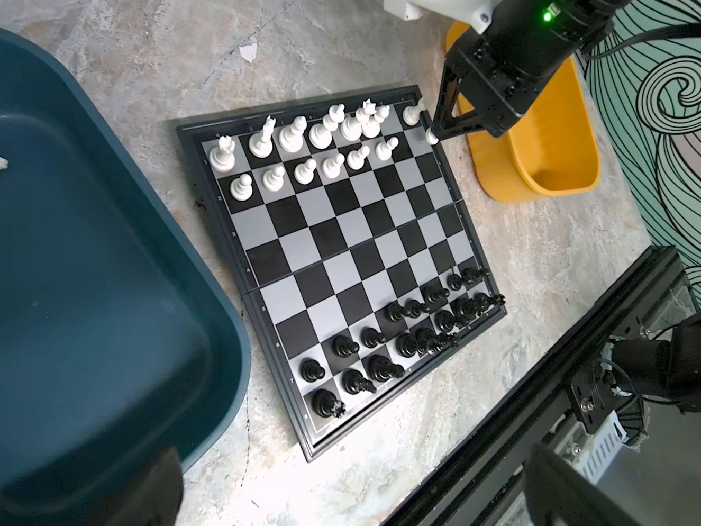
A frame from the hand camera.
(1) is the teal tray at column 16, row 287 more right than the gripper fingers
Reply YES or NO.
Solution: NO
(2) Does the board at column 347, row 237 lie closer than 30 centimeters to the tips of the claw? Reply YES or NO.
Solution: YES
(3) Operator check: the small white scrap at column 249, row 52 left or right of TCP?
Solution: left
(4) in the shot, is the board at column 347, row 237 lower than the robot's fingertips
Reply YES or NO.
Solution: NO
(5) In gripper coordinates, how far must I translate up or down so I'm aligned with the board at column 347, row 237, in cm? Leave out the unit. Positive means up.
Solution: -3.7
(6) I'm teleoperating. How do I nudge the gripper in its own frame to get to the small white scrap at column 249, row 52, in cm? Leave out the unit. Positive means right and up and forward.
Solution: [-8.8, 9.7, 30.4]
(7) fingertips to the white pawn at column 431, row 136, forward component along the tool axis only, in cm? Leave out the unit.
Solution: 31.0
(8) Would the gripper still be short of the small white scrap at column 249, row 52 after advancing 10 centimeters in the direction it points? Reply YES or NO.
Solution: YES
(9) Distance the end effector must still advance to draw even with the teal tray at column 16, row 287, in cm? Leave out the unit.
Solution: 12.8
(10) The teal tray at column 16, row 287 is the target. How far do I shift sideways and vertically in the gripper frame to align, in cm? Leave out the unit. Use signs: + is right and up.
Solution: [-20.3, -2.6]
